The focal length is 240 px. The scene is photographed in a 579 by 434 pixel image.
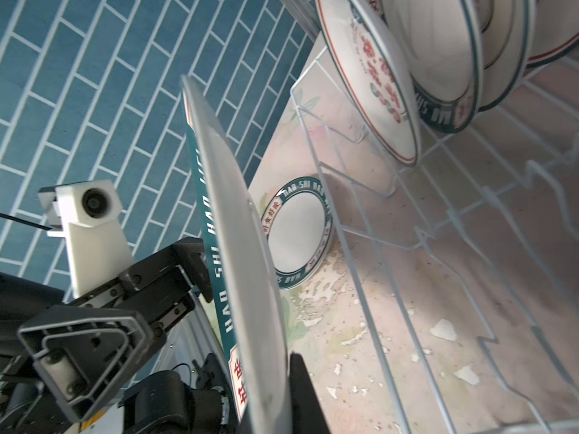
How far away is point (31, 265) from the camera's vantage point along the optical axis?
1.480 feet

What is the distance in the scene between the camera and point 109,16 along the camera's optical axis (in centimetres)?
43.9

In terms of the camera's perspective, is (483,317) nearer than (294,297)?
Yes

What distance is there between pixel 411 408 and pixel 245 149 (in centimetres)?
58.1

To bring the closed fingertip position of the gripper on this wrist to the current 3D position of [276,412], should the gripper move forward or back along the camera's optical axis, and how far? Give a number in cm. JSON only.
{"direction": "back", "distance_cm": 3.1}

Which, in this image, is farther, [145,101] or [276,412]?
[145,101]

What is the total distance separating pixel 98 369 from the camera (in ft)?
0.42

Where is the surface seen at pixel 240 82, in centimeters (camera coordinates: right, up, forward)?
(-12.0, 30.2, 59.7)

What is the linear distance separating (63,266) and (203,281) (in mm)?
471

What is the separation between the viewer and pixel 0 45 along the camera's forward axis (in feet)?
1.23

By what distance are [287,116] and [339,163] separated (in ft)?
0.81

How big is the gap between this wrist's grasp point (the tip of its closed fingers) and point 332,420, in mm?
252

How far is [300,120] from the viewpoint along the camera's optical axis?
0.52 metres

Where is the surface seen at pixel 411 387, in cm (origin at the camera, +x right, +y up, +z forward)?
(11.7, -15.4, 23.5)

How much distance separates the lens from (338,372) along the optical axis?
290 millimetres

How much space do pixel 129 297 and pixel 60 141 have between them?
431mm

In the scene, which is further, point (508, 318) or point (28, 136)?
point (28, 136)

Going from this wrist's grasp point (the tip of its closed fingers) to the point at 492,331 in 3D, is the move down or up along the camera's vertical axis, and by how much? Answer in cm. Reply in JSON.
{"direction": "down", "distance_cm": 3.5}

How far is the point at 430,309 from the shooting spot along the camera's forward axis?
248 millimetres

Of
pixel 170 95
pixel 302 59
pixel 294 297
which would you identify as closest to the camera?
pixel 294 297

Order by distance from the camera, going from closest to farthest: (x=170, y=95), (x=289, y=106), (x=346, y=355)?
(x=346, y=355), (x=170, y=95), (x=289, y=106)

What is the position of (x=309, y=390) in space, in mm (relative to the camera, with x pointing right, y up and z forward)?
(6, -49, 72)

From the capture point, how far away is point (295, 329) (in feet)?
1.17

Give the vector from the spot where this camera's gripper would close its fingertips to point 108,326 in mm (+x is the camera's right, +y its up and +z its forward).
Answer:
(-97, -3, 38)

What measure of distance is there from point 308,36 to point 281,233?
1.731ft

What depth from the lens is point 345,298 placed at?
0.32 m

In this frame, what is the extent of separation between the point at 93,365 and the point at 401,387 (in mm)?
260
